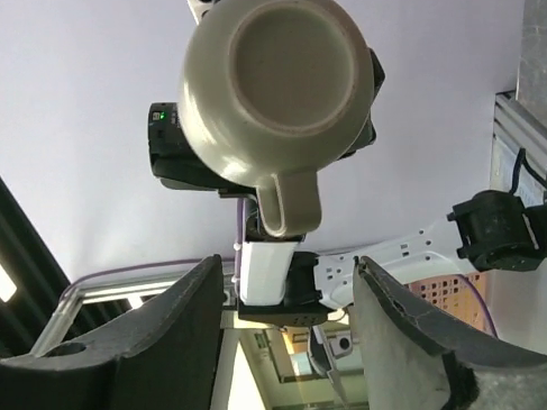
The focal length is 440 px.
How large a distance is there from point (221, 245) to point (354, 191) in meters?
0.297

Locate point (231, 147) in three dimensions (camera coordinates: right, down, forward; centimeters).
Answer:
(-1.2, -1.7, 13.2)

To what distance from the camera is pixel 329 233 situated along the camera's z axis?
908 millimetres

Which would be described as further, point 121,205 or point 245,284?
point 121,205

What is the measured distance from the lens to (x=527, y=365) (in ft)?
0.198

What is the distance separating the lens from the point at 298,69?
129mm

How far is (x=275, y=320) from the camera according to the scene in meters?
0.562

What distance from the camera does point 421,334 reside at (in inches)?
3.18

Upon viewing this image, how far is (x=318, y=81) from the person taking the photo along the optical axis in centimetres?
13.0

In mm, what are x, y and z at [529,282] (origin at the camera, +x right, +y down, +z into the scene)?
(414, 125, 683)

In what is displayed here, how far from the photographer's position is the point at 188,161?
0.309 metres

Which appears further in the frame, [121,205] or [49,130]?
[121,205]

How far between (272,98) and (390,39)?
63.2cm

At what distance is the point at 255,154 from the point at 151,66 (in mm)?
652

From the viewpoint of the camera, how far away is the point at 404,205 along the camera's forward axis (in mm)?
860

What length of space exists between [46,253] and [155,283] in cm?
186.7

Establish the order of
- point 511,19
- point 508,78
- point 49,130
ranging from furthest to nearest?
1. point 49,130
2. point 508,78
3. point 511,19

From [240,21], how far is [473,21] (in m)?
0.668

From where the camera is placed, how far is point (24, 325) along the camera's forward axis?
232.6 centimetres

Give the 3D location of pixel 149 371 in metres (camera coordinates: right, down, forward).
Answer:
(-0.019, 0.026, 0.069)

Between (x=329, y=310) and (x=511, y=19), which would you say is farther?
(x=511, y=19)

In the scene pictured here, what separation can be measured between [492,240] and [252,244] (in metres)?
0.261

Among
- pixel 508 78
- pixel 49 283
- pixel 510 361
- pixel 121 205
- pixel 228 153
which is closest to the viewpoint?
pixel 510 361
